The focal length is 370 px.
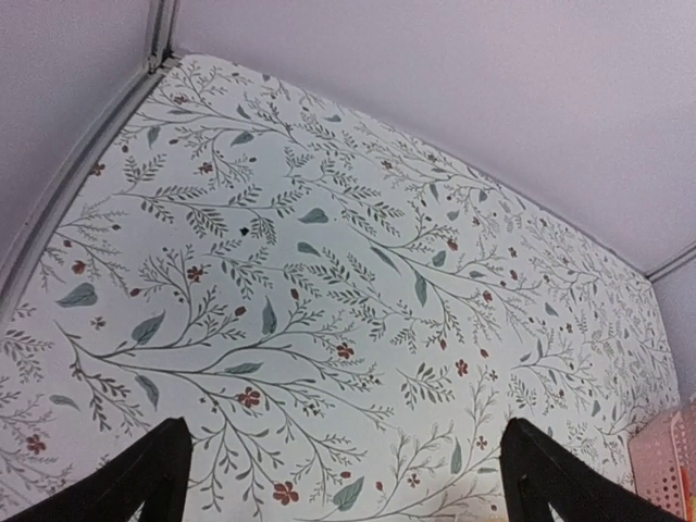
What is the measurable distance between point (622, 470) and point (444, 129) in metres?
0.585

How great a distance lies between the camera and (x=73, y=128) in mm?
286

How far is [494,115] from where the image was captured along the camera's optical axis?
491mm

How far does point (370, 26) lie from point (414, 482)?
496 millimetres

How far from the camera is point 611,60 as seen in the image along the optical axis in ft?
1.239

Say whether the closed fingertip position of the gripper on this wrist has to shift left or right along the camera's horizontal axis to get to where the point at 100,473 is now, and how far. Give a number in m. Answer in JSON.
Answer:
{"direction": "left", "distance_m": 0.054}

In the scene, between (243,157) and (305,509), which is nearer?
(305,509)

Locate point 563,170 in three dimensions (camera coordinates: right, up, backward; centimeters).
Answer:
(37.7, 14.7, -55.2)

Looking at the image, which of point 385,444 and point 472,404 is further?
point 472,404

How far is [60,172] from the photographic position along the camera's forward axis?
0.270 meters

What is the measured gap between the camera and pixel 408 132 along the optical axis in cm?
53.3

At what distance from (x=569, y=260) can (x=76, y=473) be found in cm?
68.9

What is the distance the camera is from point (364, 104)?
497 mm

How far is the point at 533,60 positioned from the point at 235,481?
1.858ft

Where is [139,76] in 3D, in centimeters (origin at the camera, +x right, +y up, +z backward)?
(-25.7, 22.5, -38.0)

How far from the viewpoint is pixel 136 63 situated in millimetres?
387

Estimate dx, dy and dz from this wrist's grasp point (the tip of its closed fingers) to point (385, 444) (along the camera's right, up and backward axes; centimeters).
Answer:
(3.3, -10.2, -18.2)

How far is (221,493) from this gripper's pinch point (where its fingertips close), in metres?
0.180

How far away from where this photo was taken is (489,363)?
1.196 ft

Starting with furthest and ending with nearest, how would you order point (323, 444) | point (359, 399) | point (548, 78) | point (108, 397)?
point (548, 78), point (359, 399), point (323, 444), point (108, 397)

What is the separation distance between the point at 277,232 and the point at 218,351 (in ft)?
0.410

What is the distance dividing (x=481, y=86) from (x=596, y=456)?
0.530 m

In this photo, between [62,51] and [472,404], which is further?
[472,404]

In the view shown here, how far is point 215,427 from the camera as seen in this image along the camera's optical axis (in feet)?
0.758

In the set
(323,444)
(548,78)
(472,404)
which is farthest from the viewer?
(548,78)

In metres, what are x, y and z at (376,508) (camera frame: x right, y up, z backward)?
(0.025, -0.198, -0.244)

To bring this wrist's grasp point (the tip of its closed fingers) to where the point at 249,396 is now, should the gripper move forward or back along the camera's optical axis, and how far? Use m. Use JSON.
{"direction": "forward", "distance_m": 0.160}
